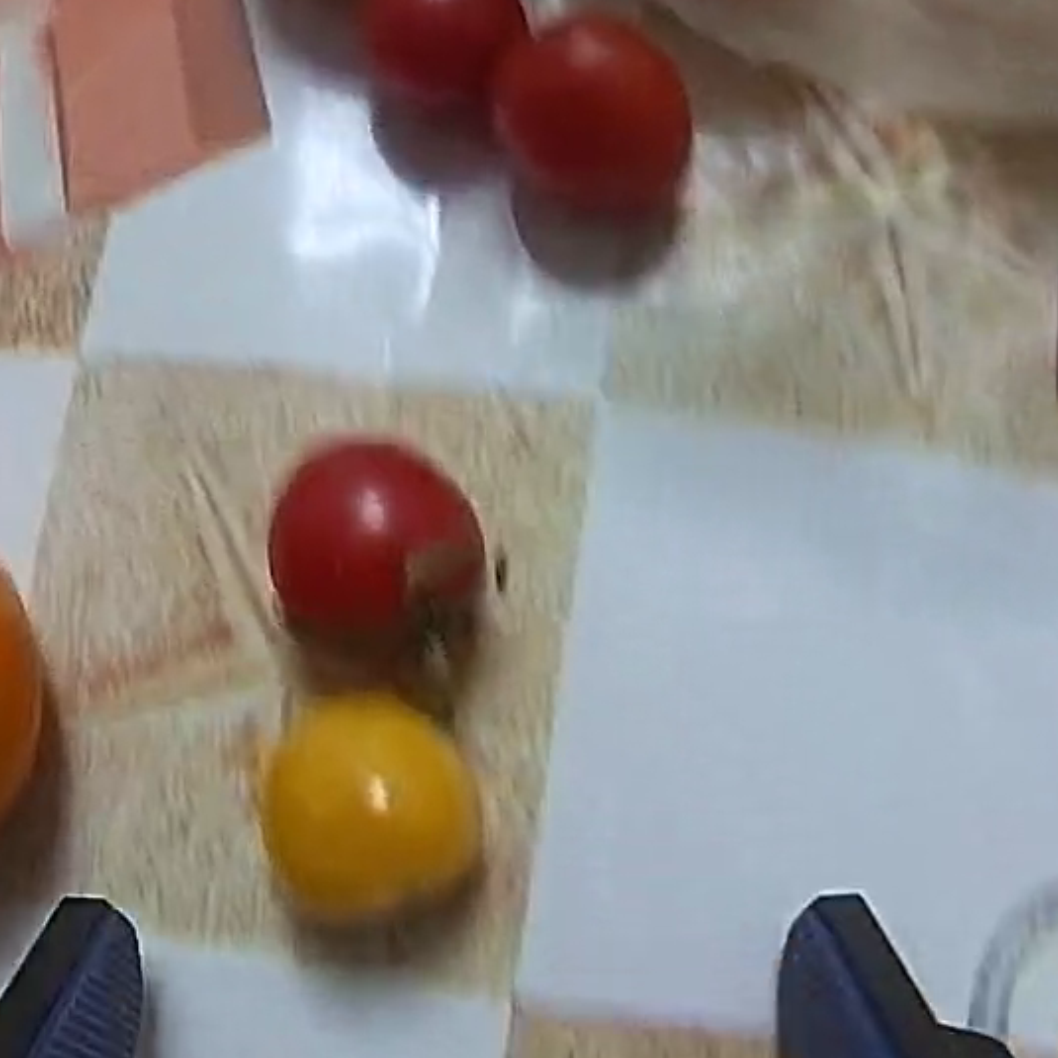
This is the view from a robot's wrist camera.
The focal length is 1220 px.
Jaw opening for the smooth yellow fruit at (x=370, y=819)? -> 0.9 inches
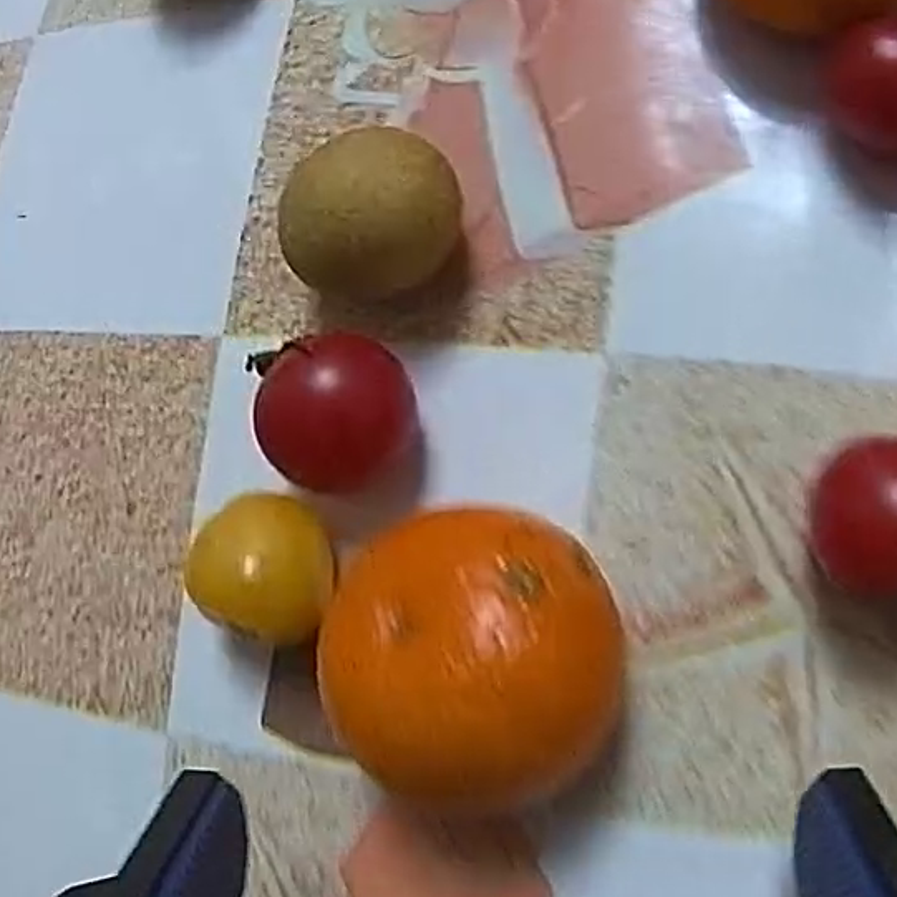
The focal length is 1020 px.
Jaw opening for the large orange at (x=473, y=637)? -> 1.5 inches
